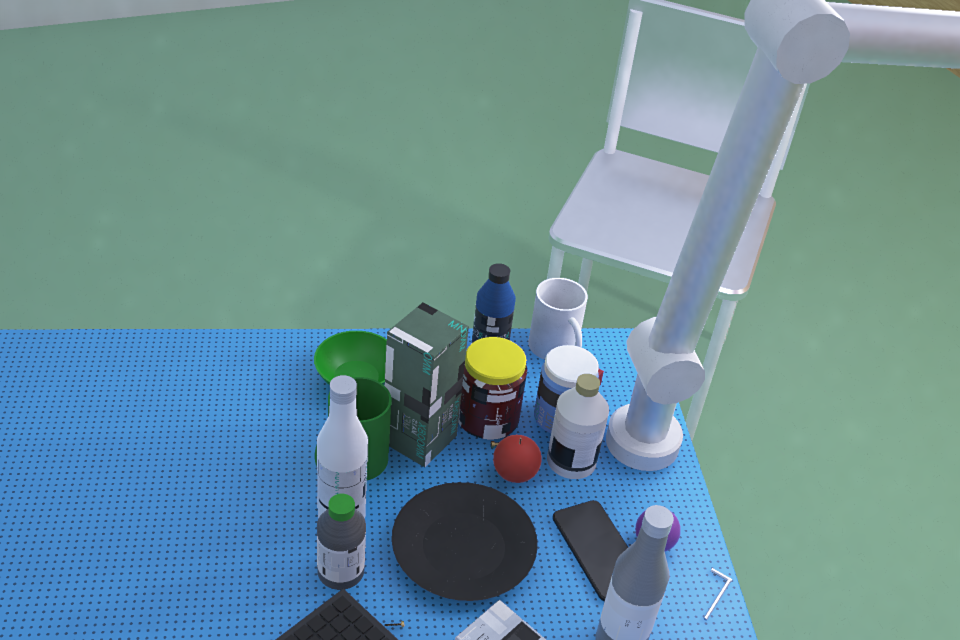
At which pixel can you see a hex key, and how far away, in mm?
(720, 593), 1348 mm

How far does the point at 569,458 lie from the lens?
4.748 ft

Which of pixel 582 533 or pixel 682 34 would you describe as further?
pixel 682 34

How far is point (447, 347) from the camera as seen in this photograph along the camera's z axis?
4.434ft

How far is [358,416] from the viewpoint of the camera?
1.465 meters

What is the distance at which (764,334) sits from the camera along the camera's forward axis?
2.885m

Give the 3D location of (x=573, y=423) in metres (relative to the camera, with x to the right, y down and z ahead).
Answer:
(0.120, 0.133, 1.406)

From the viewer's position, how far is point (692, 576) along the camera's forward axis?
4.490 feet

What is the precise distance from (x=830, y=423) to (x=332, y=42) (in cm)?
221.7

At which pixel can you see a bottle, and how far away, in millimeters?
(342,449), 1275 millimeters

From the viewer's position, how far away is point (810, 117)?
3786 millimetres

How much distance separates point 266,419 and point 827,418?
1.630m

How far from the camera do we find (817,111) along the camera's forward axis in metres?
3.823

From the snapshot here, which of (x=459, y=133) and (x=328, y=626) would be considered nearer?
(x=328, y=626)

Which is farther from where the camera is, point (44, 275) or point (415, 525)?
point (44, 275)

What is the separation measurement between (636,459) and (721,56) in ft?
4.024

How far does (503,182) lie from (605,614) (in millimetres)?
2205

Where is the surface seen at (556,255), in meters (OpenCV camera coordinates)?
(0.166, -0.140, 2.375)

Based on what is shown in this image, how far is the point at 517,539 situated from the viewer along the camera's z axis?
137.4cm
